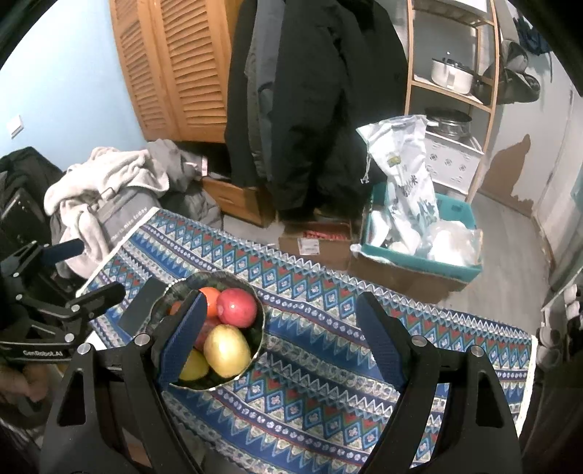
Report the depth value at the spot at pixel (416, 243). Answer in metres. -> ~0.515 meters.
Which has more distance from the camera: the spot at pixel (220, 201) or the spot at pixel (238, 295)? -> The spot at pixel (220, 201).
Looking at this photo, what's the depth of the spot at pixel (396, 201) in metres? -> ~0.518 meters.
